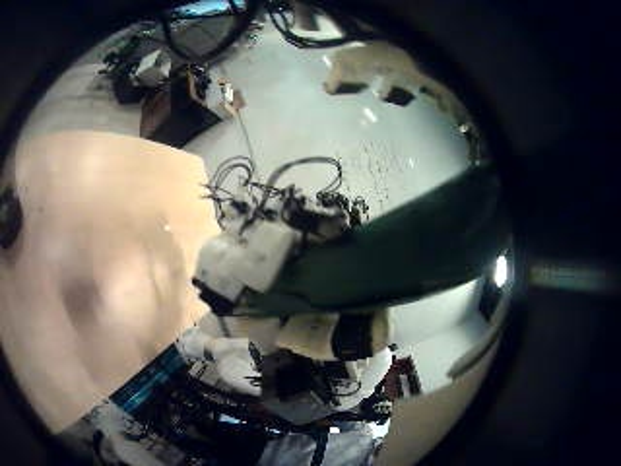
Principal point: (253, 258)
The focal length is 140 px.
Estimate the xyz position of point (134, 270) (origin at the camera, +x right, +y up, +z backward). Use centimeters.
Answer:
(-34.7, -3.7, -35.2)

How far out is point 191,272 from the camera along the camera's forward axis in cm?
55.7

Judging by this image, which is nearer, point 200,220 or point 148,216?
point 148,216

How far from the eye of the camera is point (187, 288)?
0.527 metres

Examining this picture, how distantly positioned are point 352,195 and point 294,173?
0.435m

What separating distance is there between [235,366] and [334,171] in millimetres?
1180

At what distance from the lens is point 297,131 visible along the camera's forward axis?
82.6 cm

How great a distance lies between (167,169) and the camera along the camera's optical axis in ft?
1.576

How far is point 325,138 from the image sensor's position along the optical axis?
772 mm

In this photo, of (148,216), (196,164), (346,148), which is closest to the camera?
(148,216)

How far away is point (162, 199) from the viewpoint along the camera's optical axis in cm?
46.0

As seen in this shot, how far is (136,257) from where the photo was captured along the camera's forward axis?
0.363 meters

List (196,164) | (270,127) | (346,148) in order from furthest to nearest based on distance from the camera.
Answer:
(270,127) → (346,148) → (196,164)

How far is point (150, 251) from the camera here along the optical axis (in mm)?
408

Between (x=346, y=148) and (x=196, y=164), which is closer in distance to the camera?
(x=196, y=164)

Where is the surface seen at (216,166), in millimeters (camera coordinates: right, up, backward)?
(-330, 830, -1146)

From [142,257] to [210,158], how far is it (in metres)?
1.199

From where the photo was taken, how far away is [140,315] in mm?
342

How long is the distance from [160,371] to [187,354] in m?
0.130

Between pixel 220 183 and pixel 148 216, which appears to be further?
pixel 220 183

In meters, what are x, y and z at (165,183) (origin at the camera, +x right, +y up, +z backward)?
(-0.341, 0.294, -0.476)

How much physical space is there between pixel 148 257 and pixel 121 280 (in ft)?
0.377

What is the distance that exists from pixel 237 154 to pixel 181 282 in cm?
111.4
